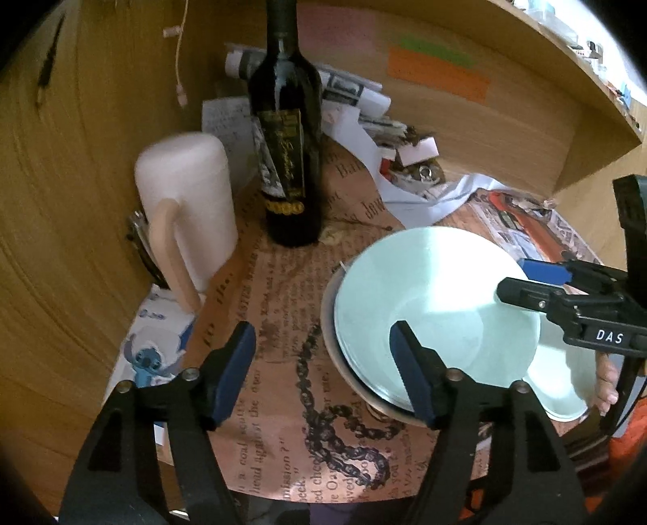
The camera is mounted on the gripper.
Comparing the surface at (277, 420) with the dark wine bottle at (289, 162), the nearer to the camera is the surface at (277, 420).
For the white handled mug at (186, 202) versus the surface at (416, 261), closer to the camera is the white handled mug at (186, 202).
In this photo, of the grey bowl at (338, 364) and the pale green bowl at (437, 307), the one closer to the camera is the grey bowl.
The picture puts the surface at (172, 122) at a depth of 18.2 cm.
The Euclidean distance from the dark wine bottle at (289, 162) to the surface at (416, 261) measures 14.6 cm.
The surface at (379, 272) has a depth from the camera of 18.2 cm.
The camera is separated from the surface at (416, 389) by 7.7 cm.
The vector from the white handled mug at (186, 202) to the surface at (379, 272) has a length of 15.3 cm.
